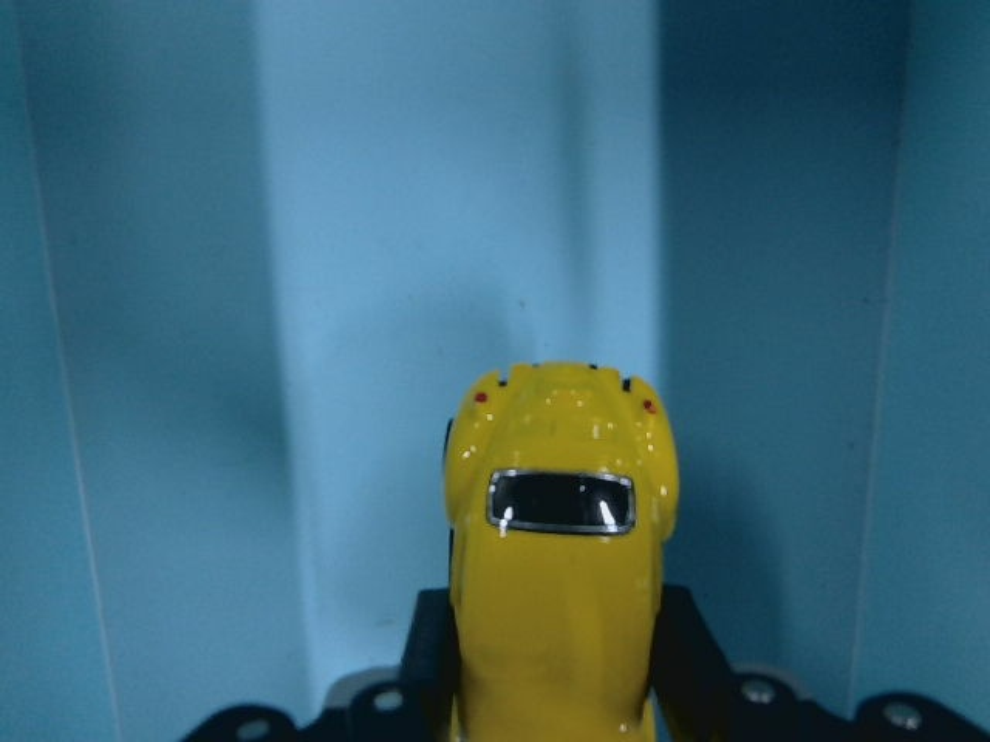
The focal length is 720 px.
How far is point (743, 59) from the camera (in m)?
0.173
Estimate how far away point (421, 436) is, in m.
0.194
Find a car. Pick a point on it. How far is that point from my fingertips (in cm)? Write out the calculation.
Where the fingertips would meet: at (552, 634), depth ≈ 16.0 cm
Car: at (557, 527), depth ≈ 13.3 cm
Ahead = object depth - fingertip depth = 13.3 - 16.0 = -2.7 cm
Right of the fingertips ≈ -0.1 cm
Down from the fingertips ≈ -3.0 cm
Total distance = √(ahead² + right² + down²) = √((-2.7)² + (-0.1)² + (-3.0)²) = 4.0 cm
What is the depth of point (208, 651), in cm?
20.4
